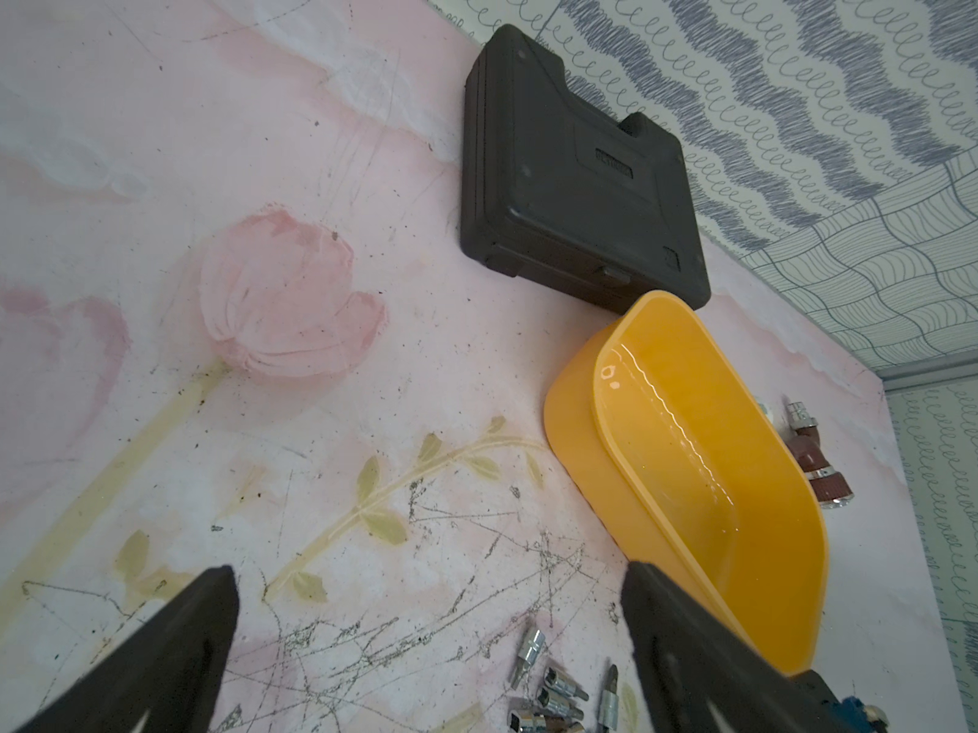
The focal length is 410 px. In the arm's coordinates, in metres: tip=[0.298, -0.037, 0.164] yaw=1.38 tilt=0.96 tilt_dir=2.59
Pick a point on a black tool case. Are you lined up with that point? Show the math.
Black tool case: pixel (577, 207)
Spot straight below the gripper: (306, 568)
Offset right in the picture ≈ 0.159 m
Offset up in the picture ≈ 0.226 m
Picture right, in the arm's axes = (cos(yaw), sin(yaw)) = (cos(1.38), sin(1.38)) = (0.190, 0.982)
Picture up, in the arm's axes = (-sin(yaw), cos(yaw)) = (-0.982, 0.190)
Move = offset right · picture right + offset up · picture up = 0.159 · (0.190, 0.982) + 0.226 · (-0.982, 0.190) = (-0.192, 0.199) m
Goal = tip + move = (0.298, -0.037) + (-0.192, 0.199) = (0.106, 0.162) m
Length of the move = √((-0.192)² + 0.199²) = 0.277 m
Lined up (within 0.02 m)? 0.277 ≥ 0.02, so no
